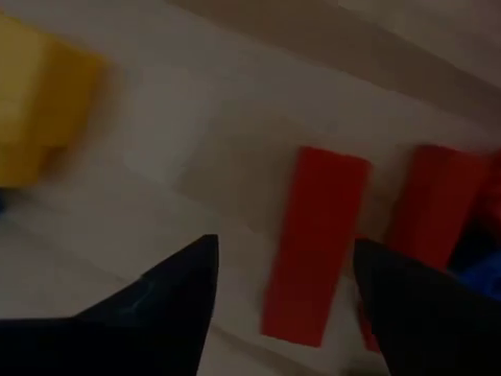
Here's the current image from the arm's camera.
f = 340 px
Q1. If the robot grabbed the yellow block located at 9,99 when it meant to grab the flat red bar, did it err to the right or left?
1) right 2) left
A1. 2) left

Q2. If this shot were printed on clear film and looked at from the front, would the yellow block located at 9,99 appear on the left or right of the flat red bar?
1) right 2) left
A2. 2) left

